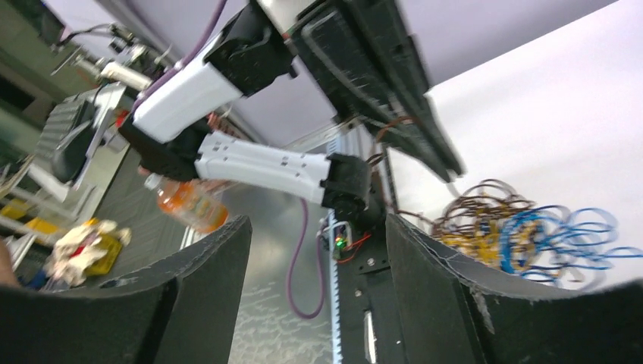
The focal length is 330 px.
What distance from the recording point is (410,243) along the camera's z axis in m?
0.107

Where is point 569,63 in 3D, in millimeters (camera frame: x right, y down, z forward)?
(417, -201, 544)

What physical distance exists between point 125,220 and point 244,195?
2.799 meters

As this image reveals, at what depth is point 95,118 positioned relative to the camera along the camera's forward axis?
51.8 cm

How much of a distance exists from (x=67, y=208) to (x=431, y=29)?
4.248m

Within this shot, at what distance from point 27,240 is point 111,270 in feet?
3.116

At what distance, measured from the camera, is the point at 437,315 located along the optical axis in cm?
8.4

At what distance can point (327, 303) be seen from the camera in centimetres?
53.9

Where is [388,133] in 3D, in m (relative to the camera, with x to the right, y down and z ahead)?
(0.047, -0.034, 0.222)

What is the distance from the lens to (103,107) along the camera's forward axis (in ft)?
1.702

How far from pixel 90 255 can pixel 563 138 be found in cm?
312.3

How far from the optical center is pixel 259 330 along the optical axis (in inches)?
23.01

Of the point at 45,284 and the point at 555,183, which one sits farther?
the point at 45,284

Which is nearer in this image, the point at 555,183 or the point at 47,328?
the point at 47,328

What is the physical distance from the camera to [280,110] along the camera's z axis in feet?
2.586

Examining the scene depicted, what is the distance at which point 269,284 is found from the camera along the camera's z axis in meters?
0.632

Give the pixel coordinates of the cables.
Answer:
[515, 228]

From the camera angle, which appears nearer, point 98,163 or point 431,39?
point 431,39
